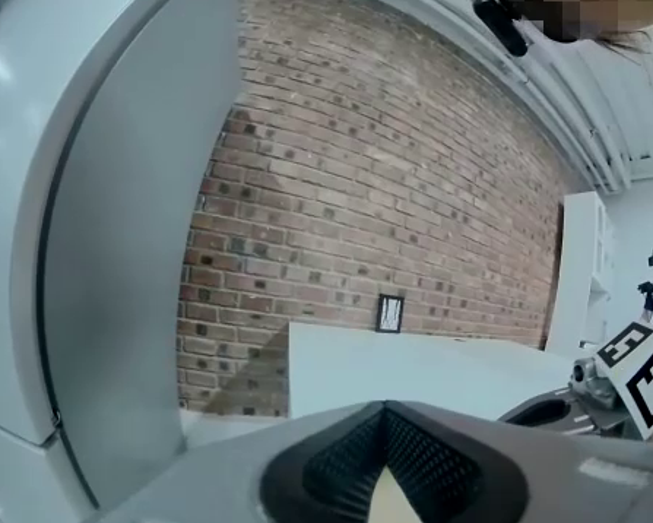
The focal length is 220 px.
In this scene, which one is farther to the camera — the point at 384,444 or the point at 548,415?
the point at 548,415

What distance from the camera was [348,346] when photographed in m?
0.594

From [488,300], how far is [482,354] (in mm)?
439

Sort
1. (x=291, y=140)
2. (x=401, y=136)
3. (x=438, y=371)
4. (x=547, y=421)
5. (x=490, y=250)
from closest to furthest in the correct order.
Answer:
(x=547, y=421), (x=438, y=371), (x=291, y=140), (x=401, y=136), (x=490, y=250)

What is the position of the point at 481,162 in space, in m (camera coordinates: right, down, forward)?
(0.803, -0.574, 0.975)

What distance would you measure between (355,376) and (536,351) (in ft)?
3.611

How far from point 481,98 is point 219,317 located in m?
1.776

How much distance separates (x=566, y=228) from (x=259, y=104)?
206.8 centimetres

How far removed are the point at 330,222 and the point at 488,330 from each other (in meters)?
1.030

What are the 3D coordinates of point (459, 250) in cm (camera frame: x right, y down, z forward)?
(62.7, -6.8, 92.8)

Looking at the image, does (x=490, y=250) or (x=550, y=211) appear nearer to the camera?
(x=490, y=250)

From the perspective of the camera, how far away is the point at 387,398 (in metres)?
0.331

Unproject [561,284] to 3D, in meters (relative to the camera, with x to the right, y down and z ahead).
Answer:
(1.667, 0.104, 1.017)

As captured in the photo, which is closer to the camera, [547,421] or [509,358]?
[547,421]

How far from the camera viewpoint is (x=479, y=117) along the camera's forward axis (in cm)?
99.0

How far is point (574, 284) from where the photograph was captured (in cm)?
91.7

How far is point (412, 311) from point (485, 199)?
2.447 ft

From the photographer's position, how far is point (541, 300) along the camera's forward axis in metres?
1.086

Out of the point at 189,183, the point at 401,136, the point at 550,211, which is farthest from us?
the point at 550,211

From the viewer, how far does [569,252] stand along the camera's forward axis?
1007 mm

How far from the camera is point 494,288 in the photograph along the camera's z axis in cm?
97.8

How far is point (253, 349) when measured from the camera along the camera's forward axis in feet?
2.458

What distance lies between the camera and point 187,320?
2.336 ft
